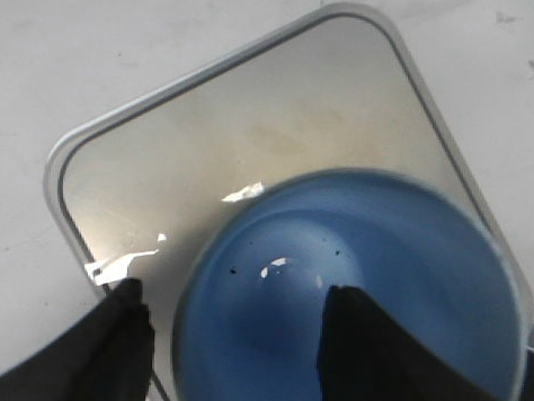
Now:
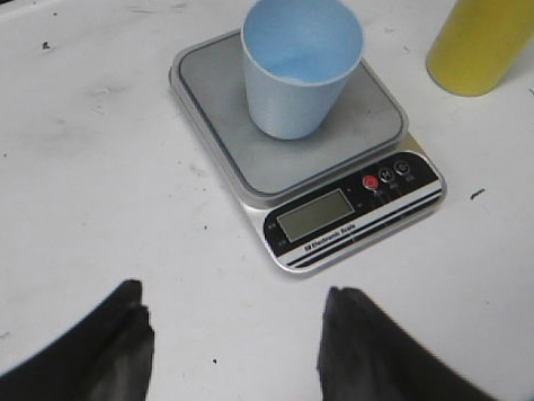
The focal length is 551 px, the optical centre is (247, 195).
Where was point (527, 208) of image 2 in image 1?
out of view
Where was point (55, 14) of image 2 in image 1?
out of view
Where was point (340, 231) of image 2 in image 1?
out of view
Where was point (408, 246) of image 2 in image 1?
out of view
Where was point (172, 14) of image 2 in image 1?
out of view
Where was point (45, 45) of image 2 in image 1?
out of view
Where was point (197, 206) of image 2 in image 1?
out of view
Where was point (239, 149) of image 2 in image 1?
hidden
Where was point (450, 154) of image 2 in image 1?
out of view
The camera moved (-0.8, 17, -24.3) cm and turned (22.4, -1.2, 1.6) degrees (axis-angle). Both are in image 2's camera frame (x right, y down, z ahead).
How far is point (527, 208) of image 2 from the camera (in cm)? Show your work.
In image 1: out of view, so can't triangulate
Depth ≈ 43.1 cm
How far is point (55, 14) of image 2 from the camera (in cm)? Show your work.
In image 1: out of view, so can't triangulate
Depth ≈ 48.7 cm
